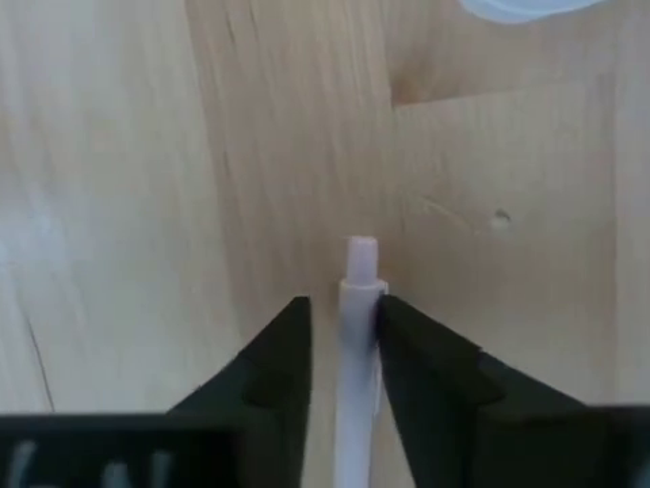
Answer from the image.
- From the tips of the fingers, how far is it to the thin white pen located at (359, 315), in cm?
- Looks like 0.3 cm.
